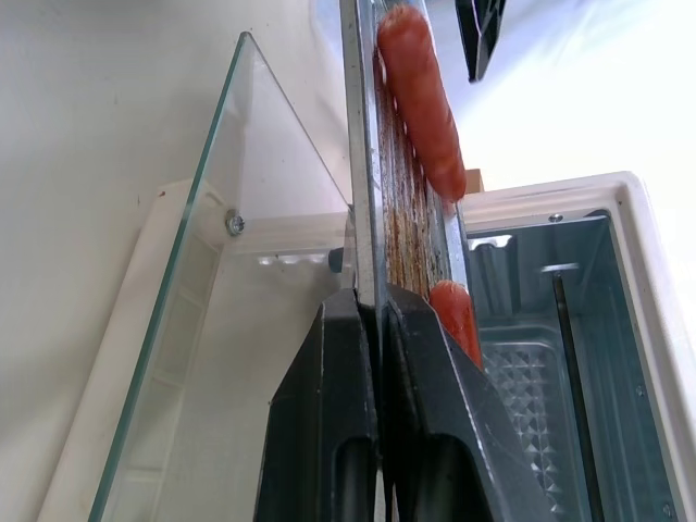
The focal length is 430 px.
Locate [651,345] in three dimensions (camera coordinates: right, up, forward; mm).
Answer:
(145, -40, 198)

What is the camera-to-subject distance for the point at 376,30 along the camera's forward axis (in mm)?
120

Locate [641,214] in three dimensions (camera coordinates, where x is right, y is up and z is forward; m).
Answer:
(0.156, 0.024, 0.222)

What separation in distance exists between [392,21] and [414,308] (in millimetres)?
82

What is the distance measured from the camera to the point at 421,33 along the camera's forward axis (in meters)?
0.116

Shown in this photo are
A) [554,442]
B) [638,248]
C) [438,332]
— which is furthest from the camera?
[554,442]

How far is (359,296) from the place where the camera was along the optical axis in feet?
0.252

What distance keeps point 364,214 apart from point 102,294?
0.138 m

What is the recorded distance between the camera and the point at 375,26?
12.5cm

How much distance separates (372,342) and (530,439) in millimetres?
306

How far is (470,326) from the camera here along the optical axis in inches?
5.70

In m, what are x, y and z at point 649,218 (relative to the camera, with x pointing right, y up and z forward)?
(0.159, 0.022, 0.220)

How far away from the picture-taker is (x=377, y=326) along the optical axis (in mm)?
74

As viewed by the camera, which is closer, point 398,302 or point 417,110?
point 398,302

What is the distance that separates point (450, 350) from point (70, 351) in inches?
5.77

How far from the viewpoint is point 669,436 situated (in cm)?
18.5

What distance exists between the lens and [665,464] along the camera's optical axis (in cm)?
19.0

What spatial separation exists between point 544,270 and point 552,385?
0.326 ft

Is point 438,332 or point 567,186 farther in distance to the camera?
point 567,186

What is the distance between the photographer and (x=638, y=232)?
21.8cm

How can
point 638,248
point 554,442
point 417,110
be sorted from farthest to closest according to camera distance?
point 554,442, point 638,248, point 417,110

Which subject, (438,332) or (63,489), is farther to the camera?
(63,489)

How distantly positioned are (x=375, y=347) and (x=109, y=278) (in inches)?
5.60
